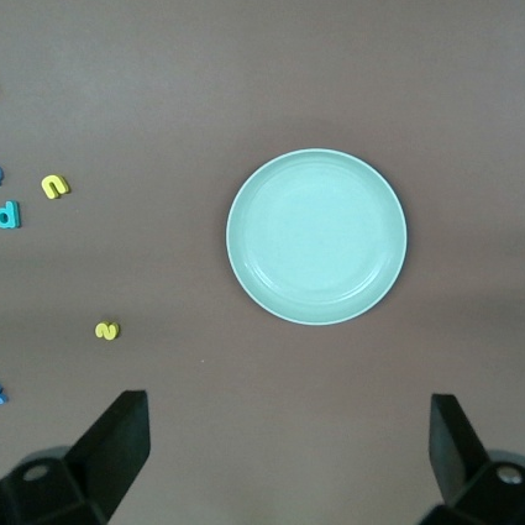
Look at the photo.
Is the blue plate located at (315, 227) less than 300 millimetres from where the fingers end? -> no
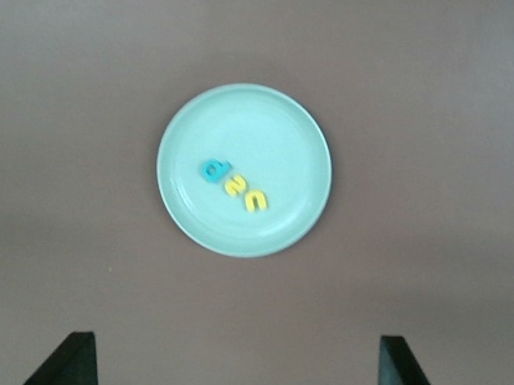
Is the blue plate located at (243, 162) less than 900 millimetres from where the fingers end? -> yes
